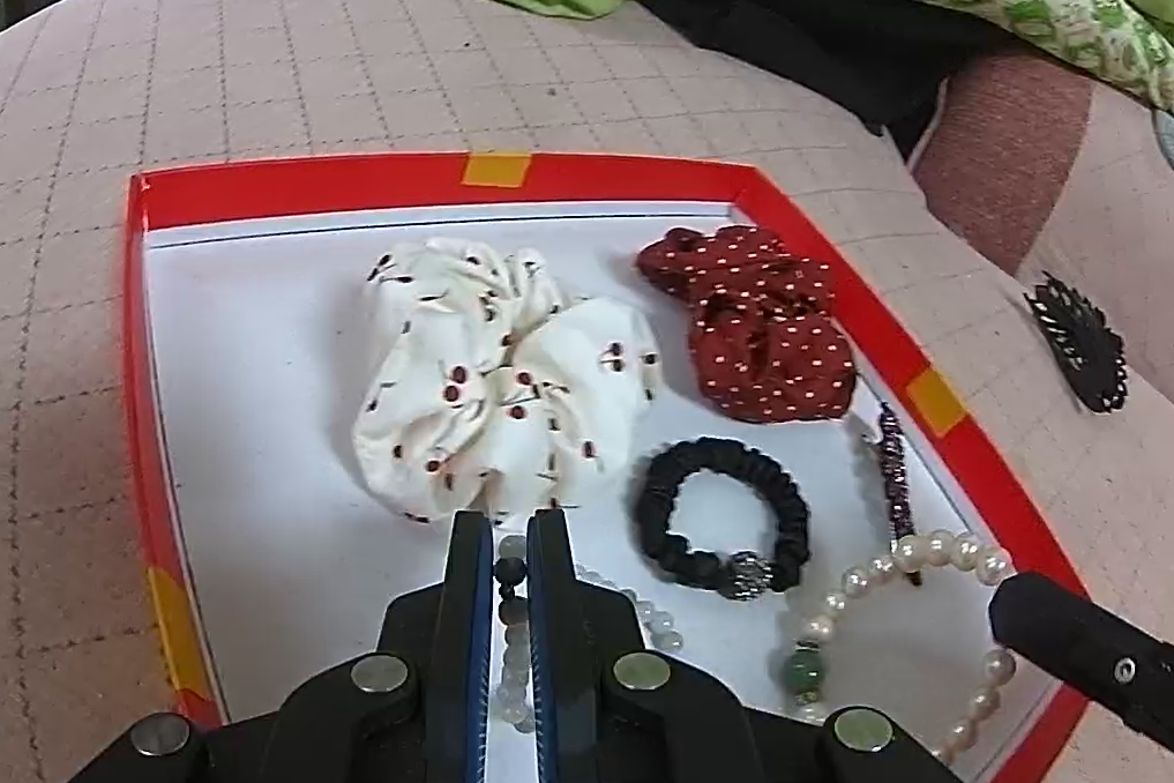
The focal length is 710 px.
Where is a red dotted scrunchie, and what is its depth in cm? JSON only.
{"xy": [756, 328], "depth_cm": 21.6}
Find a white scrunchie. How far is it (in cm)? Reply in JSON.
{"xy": [493, 373], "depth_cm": 15.8}
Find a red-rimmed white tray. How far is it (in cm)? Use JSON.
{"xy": [133, 385], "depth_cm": 14.1}
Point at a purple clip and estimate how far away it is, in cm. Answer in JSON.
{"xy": [890, 465], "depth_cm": 22.1}
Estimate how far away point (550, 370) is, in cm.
17.2
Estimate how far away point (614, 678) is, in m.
0.077
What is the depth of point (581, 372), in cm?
17.1
